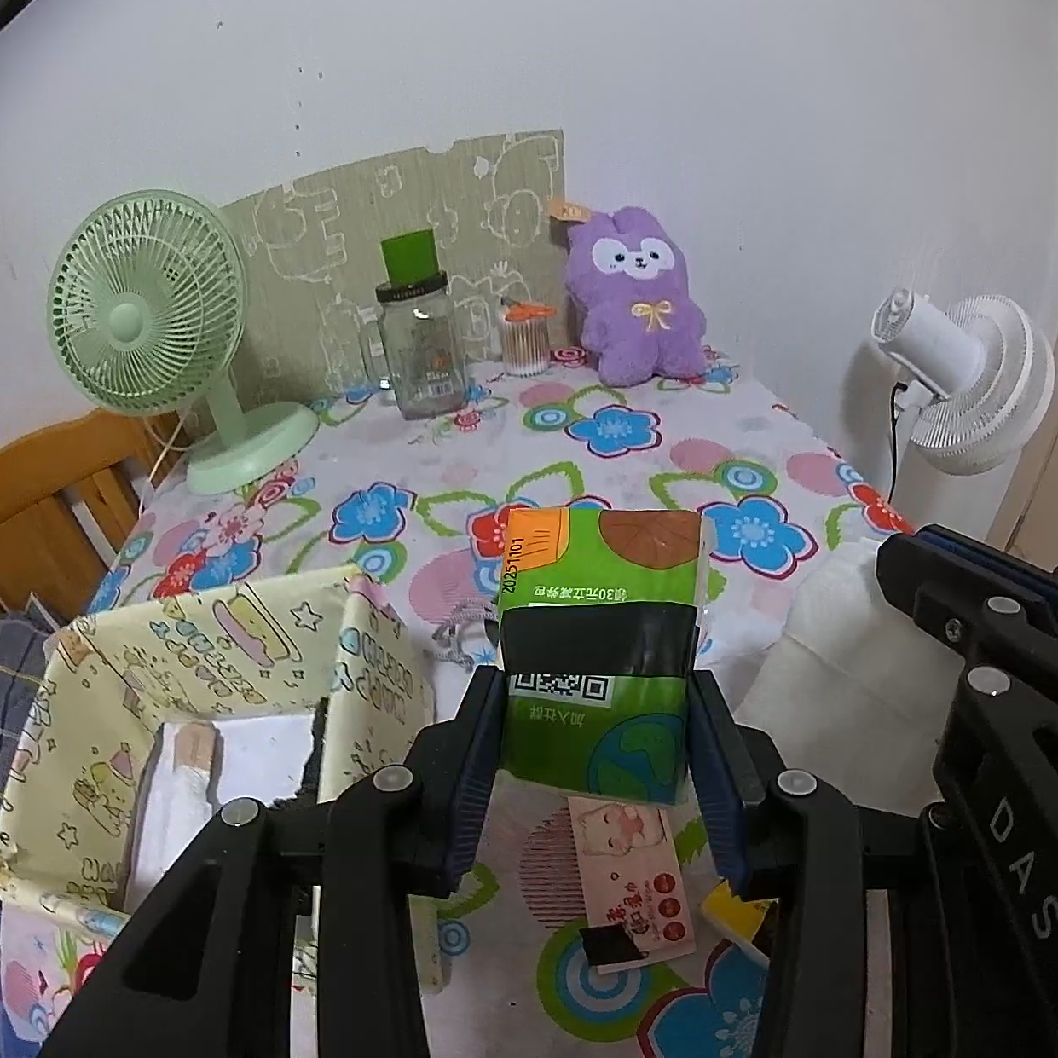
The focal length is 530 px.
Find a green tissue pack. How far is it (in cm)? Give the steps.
Position in the image: (600, 594)
Edge pixels: (500, 641), (692, 659)
Span in pixels = sqrt((692 - 500)**2 + (659 - 641)**2) = 193 px
Real span ~ 4.5 cm
Depth = focal length * real span / span in pixels = 530 * 4.5 / 193 = 12.4 cm
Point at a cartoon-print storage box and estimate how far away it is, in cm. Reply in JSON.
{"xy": [268, 648], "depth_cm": 20.3}
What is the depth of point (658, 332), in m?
0.50
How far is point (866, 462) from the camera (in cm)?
89.2
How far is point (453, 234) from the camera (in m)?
0.52
